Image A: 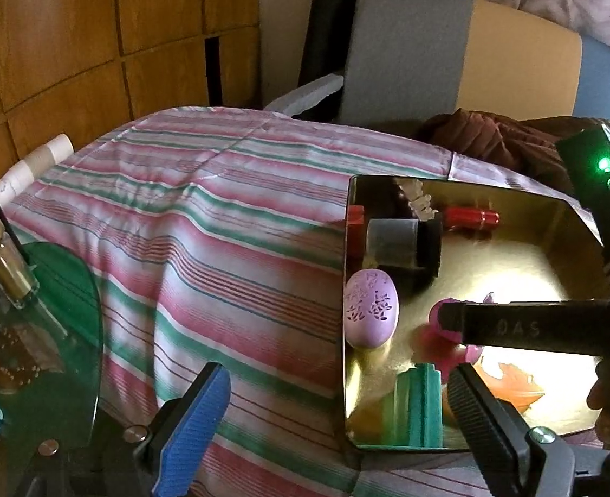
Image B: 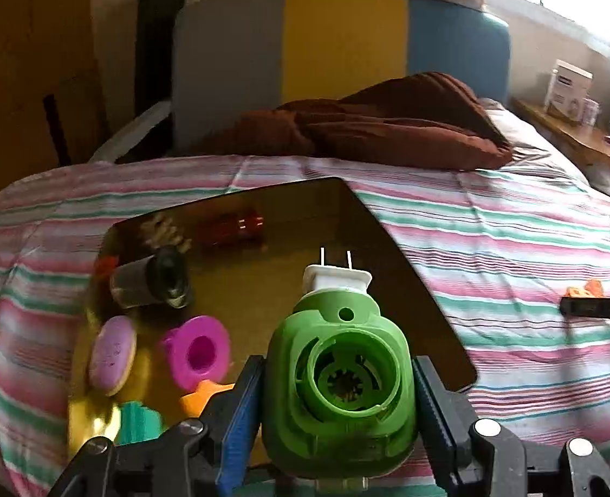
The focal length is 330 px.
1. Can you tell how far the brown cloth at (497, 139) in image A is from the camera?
About 48.6 cm
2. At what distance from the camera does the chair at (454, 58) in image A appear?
About 83.1 cm
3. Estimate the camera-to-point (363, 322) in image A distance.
About 21.7 cm
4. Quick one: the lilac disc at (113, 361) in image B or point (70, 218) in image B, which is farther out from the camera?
Point (70, 218) in image B
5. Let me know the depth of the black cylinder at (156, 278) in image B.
About 26.9 cm
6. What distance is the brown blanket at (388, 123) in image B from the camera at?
About 54.9 cm
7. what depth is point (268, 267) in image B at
About 34.6 cm
